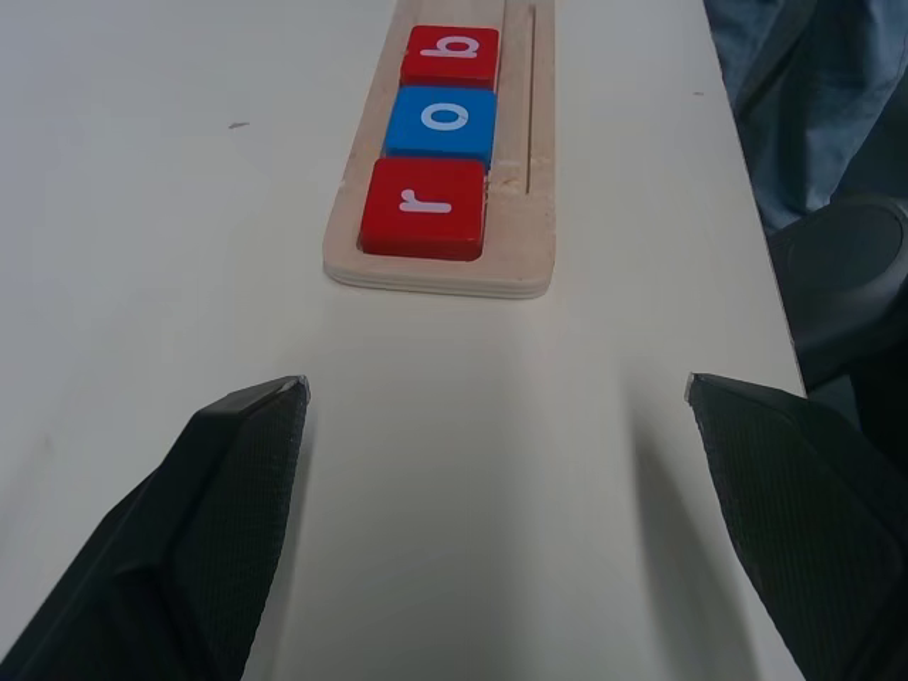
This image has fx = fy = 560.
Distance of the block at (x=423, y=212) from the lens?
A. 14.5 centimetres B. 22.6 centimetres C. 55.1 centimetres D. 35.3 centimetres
A
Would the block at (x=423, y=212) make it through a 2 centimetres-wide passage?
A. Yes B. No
B
